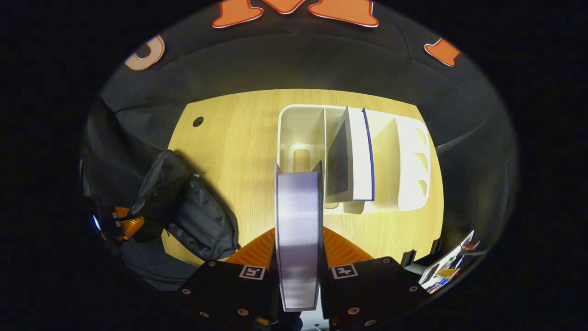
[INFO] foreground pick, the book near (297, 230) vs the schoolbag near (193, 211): the book
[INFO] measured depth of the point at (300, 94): 19.7 inches
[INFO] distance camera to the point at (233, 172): 16.8 inches
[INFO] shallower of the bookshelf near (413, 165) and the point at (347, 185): the point at (347, 185)
